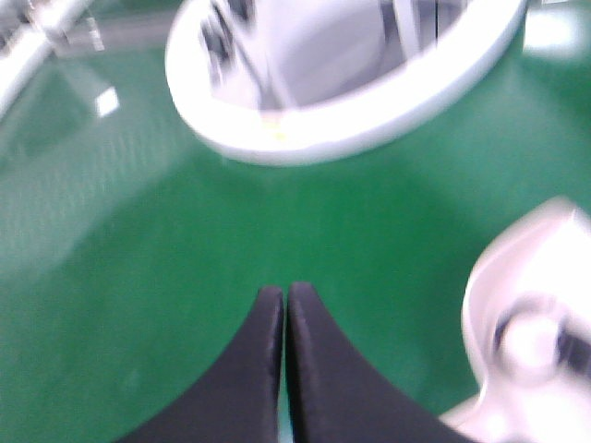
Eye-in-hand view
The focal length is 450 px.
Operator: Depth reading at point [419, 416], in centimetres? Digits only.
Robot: 6.4
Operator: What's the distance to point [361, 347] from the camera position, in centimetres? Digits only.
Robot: 42.7
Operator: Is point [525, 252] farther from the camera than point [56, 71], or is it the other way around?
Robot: point [56, 71]
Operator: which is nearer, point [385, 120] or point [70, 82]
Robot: point [385, 120]
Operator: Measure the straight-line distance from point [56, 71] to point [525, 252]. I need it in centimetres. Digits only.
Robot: 104.6
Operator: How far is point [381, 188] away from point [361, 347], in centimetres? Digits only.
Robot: 18.4
